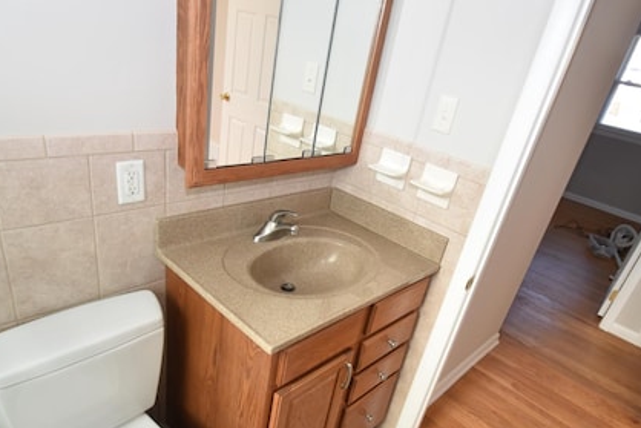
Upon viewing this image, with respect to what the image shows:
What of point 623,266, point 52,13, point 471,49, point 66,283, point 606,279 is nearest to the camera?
point 52,13

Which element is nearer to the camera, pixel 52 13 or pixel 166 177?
pixel 52 13

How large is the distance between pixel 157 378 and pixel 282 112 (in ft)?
2.98

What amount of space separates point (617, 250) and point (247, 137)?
4.02 meters

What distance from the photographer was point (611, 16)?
136cm

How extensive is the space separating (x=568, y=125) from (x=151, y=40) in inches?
57.0

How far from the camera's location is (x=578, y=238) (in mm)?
4202

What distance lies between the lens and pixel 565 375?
7.47 ft

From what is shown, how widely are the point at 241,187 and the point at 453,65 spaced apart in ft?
2.54

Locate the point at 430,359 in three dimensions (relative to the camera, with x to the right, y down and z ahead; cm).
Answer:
(42, 56, 149)

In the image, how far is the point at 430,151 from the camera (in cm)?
137

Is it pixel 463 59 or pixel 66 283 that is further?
pixel 463 59

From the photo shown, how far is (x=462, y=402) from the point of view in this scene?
77.7 inches

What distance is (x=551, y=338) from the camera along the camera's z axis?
8.45 feet

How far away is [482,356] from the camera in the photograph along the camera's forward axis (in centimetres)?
229

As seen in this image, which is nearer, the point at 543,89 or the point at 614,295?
the point at 543,89

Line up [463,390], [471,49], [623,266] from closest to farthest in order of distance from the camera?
1. [471,49]
2. [463,390]
3. [623,266]

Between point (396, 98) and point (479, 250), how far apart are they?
0.59 metres

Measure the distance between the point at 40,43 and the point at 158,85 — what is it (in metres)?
0.25

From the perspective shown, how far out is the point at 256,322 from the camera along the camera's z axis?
37.7 inches

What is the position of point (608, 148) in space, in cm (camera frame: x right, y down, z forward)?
(353, -79, 493)

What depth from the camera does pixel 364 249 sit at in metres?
1.43

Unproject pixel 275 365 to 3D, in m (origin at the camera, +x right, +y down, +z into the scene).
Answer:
(-0.11, 0.38, 0.98)
